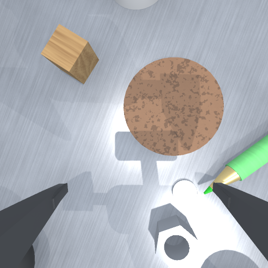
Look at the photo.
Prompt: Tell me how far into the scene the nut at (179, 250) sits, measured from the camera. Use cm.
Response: 13 cm

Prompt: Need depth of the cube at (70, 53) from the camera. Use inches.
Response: 5 in

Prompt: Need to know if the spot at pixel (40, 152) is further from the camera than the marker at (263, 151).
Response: yes

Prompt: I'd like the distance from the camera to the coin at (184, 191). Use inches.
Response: 5 in

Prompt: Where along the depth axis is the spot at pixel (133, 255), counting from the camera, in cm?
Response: 14 cm

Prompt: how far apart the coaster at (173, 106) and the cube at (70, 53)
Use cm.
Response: 10 cm

